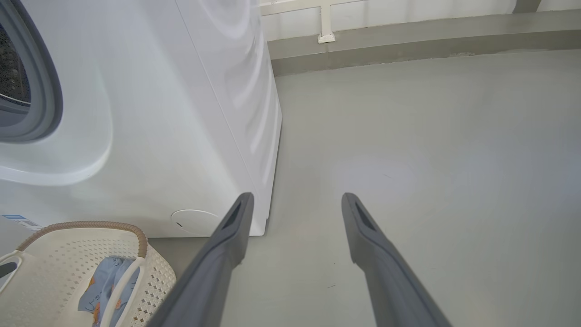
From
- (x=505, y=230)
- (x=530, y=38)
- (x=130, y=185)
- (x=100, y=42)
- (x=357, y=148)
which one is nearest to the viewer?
(x=100, y=42)

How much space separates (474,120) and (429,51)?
400mm

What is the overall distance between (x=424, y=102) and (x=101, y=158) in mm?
783

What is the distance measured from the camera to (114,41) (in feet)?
0.568

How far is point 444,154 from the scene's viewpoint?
1.720 feet

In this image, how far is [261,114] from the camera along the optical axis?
0.459 meters

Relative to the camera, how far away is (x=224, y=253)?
0.071 meters

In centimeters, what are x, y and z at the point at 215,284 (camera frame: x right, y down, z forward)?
(-2.1, 3.4, 6.2)

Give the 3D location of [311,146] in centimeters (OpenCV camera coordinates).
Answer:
(6.0, -4.5, 61.7)

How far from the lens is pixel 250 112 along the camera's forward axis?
15.41 inches

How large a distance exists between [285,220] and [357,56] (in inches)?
28.50

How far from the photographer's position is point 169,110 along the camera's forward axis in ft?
0.726

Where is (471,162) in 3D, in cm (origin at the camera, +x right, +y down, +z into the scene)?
(41.2, -0.3, 49.6)

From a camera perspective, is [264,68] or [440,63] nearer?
[264,68]

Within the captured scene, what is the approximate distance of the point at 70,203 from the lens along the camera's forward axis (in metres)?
0.382

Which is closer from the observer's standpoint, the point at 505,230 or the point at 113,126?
the point at 113,126

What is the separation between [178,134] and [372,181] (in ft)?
1.346

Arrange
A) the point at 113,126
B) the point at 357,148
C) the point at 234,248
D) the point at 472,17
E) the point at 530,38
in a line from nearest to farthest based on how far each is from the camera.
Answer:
the point at 234,248
the point at 113,126
the point at 357,148
the point at 530,38
the point at 472,17

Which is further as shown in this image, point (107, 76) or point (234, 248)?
point (107, 76)

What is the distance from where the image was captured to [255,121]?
16.39 inches

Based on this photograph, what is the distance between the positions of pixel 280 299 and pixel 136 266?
224mm

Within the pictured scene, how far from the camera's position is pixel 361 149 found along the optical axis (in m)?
0.580

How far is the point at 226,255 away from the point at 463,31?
1158mm
